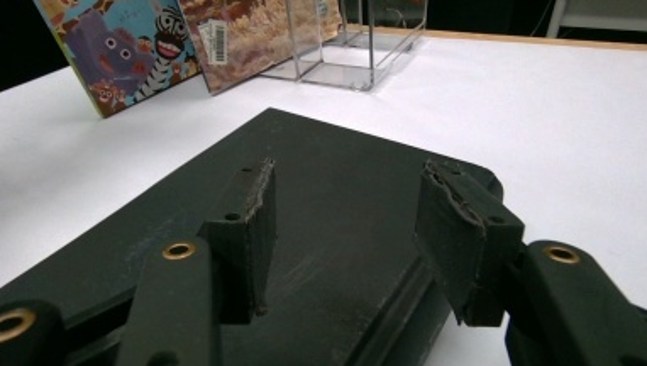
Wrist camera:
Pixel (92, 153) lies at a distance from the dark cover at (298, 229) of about 23.5 cm.
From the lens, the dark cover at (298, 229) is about 15.7 cm away.
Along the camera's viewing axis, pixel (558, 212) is 19.9 cm out.
